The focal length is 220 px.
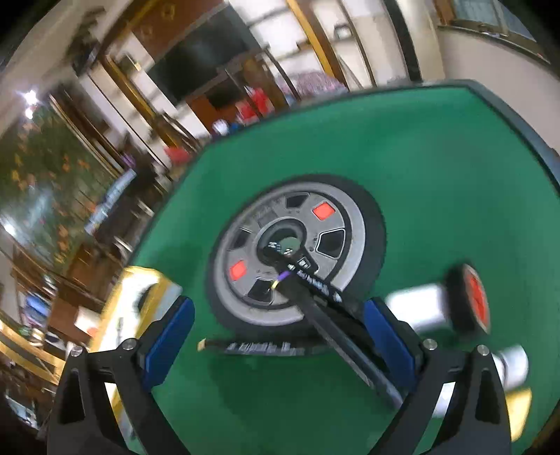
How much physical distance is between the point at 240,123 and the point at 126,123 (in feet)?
5.975

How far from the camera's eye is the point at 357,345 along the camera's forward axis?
5.11 inches

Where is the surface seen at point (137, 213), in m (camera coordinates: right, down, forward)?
(-1.404, -0.226, 1.816)

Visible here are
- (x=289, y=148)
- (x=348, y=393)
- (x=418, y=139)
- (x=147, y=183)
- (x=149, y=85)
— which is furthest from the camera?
(x=149, y=85)

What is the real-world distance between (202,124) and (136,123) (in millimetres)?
1079

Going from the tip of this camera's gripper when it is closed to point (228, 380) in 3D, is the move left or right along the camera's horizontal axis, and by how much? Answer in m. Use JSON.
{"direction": "left", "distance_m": 0.052}

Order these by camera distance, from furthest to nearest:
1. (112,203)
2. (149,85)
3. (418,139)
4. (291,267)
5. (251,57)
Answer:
(149,85), (112,203), (251,57), (418,139), (291,267)

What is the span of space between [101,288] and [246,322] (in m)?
2.238

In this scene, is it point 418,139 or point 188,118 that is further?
point 188,118

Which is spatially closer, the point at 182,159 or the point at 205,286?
the point at 205,286

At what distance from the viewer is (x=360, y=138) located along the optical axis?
309 millimetres

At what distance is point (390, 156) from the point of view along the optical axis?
10.07 inches

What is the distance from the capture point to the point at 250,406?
0.507 ft

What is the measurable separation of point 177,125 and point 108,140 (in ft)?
7.177

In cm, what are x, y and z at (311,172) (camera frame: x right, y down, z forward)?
(4.9, -9.5, 31.2)

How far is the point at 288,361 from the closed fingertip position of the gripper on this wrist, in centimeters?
8.7

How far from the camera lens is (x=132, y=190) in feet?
4.897

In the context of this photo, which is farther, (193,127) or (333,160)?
(193,127)

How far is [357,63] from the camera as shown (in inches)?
54.05

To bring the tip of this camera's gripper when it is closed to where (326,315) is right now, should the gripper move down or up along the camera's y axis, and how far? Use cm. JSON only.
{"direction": "down", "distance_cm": 2.4}

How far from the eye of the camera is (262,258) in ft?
0.839

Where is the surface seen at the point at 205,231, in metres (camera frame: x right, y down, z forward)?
(-0.123, -0.008, 0.354)

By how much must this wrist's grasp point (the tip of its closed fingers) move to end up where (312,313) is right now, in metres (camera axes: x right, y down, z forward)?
(0.026, 0.024, 0.030)

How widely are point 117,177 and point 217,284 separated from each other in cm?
341.0

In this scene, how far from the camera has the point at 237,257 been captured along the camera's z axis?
27.8cm

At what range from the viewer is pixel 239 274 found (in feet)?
0.846

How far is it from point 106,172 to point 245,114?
7.655ft
